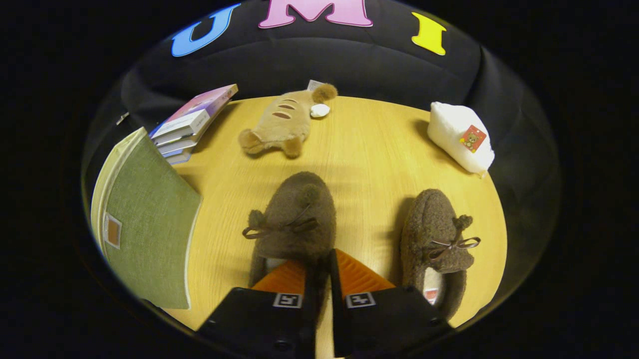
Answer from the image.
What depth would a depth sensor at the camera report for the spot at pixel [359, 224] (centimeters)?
It's about 21.9 centimeters away.
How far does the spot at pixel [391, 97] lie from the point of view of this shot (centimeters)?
The camera is 49.1 centimeters from the spot at pixel [391, 97].
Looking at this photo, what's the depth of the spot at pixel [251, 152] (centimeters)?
Estimated at 26.0 centimeters.
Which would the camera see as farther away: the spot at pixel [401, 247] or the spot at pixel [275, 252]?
Looks like the spot at pixel [401, 247].
